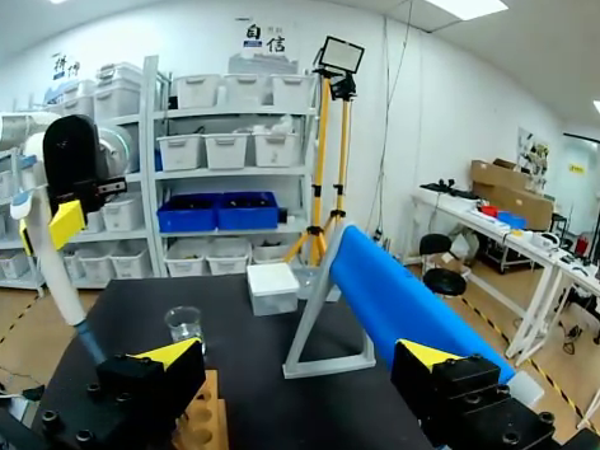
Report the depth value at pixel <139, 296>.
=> 59.9 centimetres.
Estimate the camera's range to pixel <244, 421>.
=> 30.7 centimetres.
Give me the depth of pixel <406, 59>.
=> 226.6 centimetres.
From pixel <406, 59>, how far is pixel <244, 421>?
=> 306.9 centimetres.
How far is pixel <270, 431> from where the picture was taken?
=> 29.4 centimetres.
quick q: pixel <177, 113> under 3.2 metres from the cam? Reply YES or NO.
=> YES.
